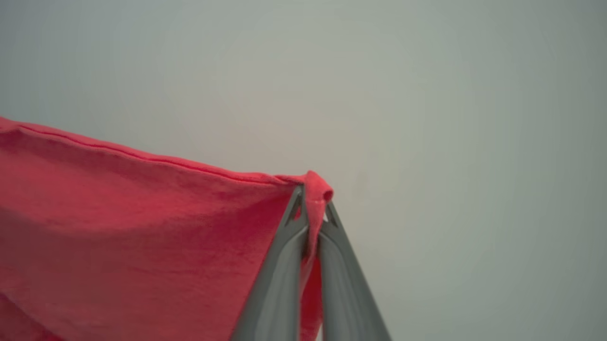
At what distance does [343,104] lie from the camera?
341 mm

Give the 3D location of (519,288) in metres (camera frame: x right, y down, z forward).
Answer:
(0.254, 0.138, 0.258)

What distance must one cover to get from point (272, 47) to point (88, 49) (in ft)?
1.199

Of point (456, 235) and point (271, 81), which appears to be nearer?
point (456, 235)

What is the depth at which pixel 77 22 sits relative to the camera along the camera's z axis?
409mm

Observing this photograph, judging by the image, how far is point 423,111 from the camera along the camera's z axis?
326 millimetres

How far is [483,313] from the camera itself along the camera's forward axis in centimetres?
30.1

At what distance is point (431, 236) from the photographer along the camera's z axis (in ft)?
1.053

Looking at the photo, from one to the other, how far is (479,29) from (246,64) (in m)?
0.348

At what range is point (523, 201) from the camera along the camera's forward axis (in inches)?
11.38

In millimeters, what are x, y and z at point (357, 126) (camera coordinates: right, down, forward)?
(81, -63, 338)

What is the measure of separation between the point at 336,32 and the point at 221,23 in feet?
0.601

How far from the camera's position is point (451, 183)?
0.311m

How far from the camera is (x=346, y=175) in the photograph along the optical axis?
34.9cm

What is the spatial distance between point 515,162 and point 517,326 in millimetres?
200

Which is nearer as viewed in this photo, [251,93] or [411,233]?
[411,233]

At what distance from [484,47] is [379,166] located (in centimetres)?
23.0

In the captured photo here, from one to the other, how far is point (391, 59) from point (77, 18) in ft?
1.862

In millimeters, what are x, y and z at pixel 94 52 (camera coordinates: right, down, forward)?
(-390, -221, 421)

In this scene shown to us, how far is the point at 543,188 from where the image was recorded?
11.43 inches
